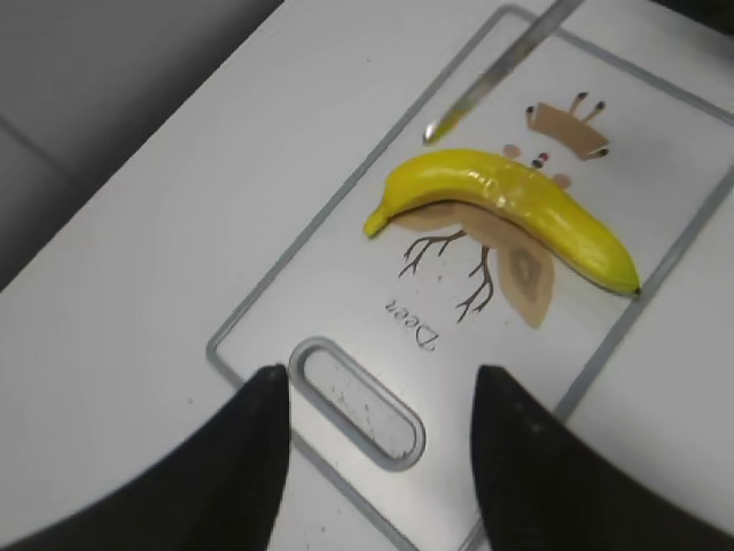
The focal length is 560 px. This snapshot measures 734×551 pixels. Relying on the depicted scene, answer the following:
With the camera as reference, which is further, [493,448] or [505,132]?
[505,132]

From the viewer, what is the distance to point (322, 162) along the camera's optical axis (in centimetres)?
44.6

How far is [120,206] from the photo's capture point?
0.477 m

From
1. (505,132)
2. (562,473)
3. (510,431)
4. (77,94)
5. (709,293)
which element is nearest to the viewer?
(562,473)

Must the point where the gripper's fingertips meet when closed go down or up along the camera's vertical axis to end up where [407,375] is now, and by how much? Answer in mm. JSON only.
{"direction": "down", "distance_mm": 46}

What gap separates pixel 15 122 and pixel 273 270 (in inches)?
9.65

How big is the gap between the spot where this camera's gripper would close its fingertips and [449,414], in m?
0.260

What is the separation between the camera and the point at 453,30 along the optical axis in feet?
1.504

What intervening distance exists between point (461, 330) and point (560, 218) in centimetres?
9.7

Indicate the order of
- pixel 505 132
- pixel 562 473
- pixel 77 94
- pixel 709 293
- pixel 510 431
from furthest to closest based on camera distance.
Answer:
1. pixel 77 94
2. pixel 505 132
3. pixel 709 293
4. pixel 510 431
5. pixel 562 473

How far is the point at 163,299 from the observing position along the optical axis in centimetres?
44.1

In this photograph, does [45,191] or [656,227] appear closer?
[656,227]

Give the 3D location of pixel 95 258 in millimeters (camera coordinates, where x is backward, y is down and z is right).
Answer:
(-467, 0, -226)

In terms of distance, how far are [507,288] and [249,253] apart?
0.196m

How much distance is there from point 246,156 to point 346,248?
4.87 inches

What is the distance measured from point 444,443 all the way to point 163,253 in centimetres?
26.3

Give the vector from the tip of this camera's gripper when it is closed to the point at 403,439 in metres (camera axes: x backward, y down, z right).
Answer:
(-0.248, 0.085, 0.019)

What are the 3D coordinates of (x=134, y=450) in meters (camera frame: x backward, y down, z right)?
(-0.407, 0.137, -0.169)

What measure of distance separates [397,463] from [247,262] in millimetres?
185

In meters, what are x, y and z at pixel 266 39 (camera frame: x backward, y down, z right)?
(-0.498, -0.193, -0.091)

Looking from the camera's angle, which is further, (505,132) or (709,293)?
(505,132)

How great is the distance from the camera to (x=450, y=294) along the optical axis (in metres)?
0.390

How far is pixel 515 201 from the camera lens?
14.58 inches

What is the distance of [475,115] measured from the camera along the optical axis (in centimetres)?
43.4

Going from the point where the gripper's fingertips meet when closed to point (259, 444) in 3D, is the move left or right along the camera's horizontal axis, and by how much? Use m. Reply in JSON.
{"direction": "left", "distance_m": 0.024}

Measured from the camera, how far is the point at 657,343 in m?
0.355

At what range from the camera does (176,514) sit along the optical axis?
72 mm
